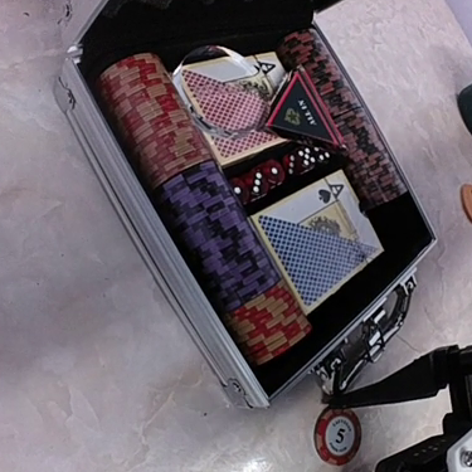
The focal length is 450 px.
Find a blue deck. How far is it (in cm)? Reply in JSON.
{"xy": [317, 249], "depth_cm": 26.6}
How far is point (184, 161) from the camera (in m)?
0.201
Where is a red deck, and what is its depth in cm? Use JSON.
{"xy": [229, 112], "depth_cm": 24.0}
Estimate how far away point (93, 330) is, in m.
0.202
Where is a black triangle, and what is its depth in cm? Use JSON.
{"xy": [302, 112], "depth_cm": 27.5}
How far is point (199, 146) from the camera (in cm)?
20.7
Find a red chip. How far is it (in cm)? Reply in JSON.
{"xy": [337, 434], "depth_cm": 28.1}
